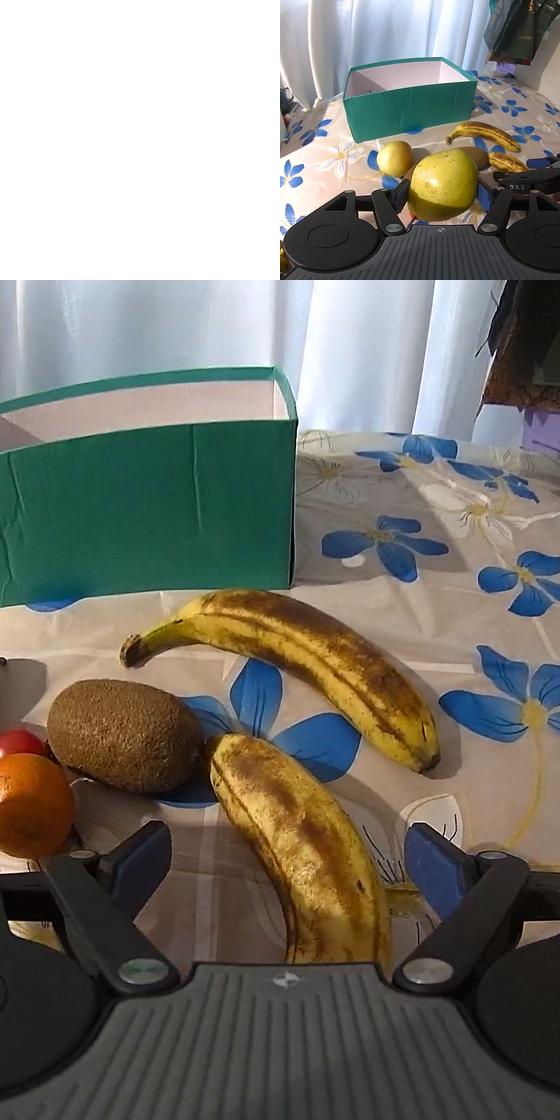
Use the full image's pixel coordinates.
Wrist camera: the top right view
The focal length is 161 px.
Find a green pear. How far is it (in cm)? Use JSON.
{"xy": [443, 185], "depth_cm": 11.3}
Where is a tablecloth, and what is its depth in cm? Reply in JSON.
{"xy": [321, 151], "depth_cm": 28.8}
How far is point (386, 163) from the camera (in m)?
0.237
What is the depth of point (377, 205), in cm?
7.9
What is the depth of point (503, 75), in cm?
71.1
